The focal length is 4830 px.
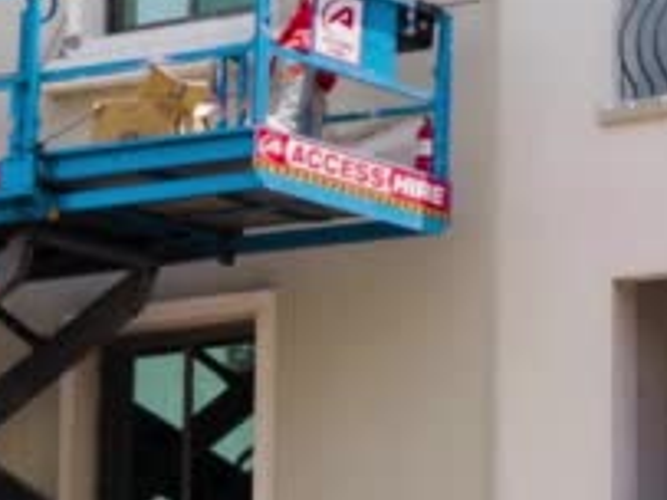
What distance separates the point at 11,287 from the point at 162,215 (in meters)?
0.97

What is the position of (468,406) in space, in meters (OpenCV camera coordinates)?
(0.78, 0.90, 27.97)

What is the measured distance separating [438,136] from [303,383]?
1.90 meters

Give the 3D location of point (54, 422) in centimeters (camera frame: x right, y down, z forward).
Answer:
(-173, 107, 2990)

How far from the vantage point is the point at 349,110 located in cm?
2854

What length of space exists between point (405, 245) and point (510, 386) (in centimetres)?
117

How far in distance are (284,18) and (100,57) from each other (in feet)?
4.59

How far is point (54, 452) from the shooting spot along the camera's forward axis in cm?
2985

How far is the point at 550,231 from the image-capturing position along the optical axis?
91.3 feet

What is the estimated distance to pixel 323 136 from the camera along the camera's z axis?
1102 inches

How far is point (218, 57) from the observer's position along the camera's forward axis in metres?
27.1

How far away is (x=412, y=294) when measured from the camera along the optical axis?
93.0ft

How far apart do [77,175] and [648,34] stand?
11.4 ft

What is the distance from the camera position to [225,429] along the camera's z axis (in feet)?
96.8

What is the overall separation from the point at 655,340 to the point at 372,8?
2516mm

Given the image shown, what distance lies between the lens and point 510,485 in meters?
27.7

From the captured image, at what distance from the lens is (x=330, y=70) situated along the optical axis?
27059 mm

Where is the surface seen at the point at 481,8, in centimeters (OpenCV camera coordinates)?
(87, -142, 2838)
